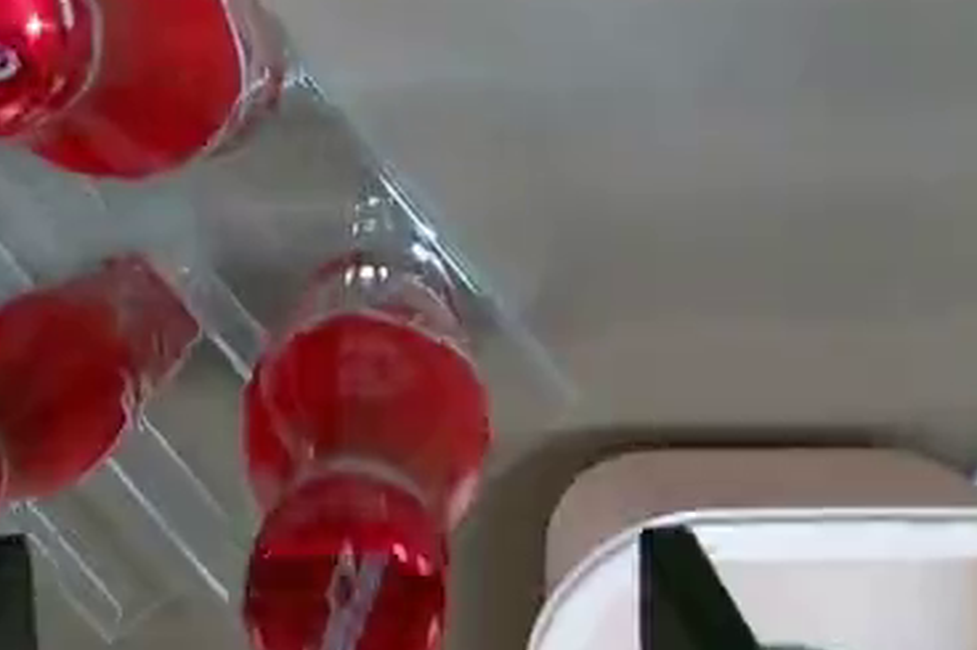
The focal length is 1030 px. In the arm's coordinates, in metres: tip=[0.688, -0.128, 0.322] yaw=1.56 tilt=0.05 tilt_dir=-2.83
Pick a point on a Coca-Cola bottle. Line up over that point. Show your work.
Coca-Cola bottle: at (346, 505)
Spot straight below the gripper: (345, 536)
Error right in the image ≈ 0.002 m
Error up in the image ≈ 0.011 m
Image right, in the arm's axes = (cos(yaw), sin(yaw)) = (cos(1.56), sin(1.56)) = (0.011, 1.000)
Image up, in the arm's axes = (-sin(yaw), cos(yaw)) = (-1.000, 0.011)
Move = error right * image right + error up * image up = 0.002 * (0.011, 1.000) + 0.011 * (-1.000, 0.011) = (-0.011, 0.002) m
New position = tip + move = (0.688, -0.128) + (-0.011, 0.002) = (0.677, -0.126) m
Length of the move = sqrt((-0.011)^2 + 0.002^2) = 0.011 m
Lined up before moving (within 0.02 m)? 0.011 < 0.02, so yes
